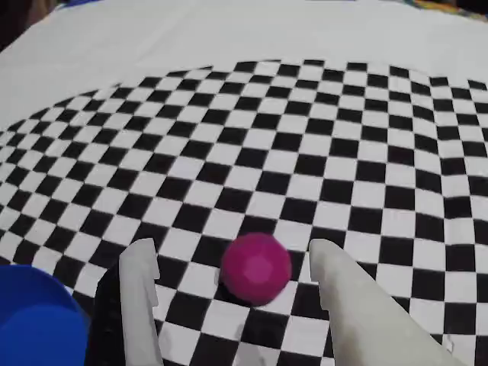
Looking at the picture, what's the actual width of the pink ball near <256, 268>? 0.032 m
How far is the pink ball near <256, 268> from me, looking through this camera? 0.184 m
